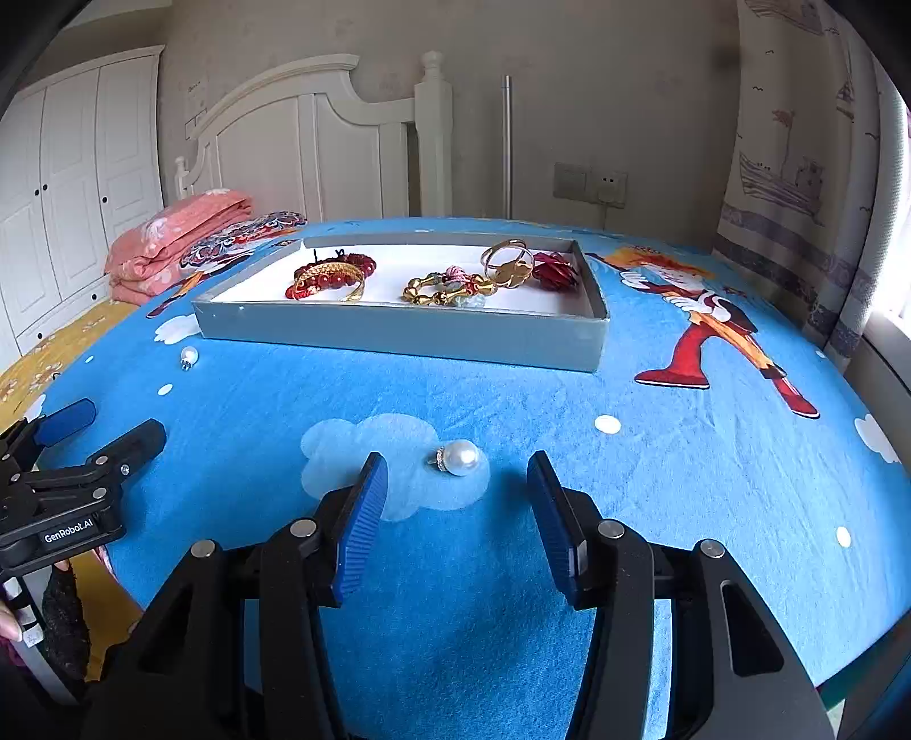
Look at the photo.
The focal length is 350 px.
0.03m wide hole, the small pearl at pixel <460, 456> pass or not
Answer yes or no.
yes
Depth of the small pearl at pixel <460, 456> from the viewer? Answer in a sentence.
It's 0.128m away.
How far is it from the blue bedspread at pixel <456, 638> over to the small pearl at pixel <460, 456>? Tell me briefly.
0.066m
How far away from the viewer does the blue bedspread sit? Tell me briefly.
Close to 0.081m.
